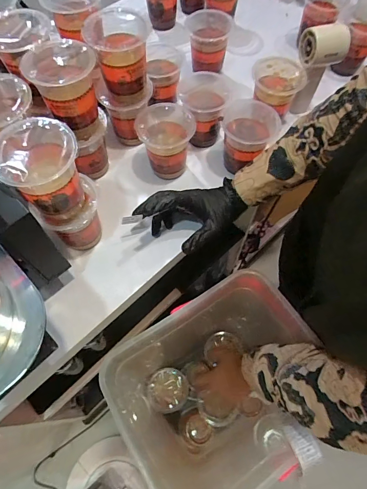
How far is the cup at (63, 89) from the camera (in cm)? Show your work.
Edges: (78, 41), (78, 139)
True size ≈ 13.5 cm
Size in pixels = 139 - 41 = 98 px
Focal length ≈ 330 px
Distance from the camera = focal length * true size / size in pixels = 330 * 13.5 / 98 = 45.5 cm
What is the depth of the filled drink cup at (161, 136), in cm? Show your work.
Edges: (165, 102), (165, 180)
True size ≈ 12.7 cm
Size in pixels = 180 - 102 = 78 px
Distance from the camera = focal length * true size / size in pixels = 330 * 12.7 / 78 = 53.7 cm
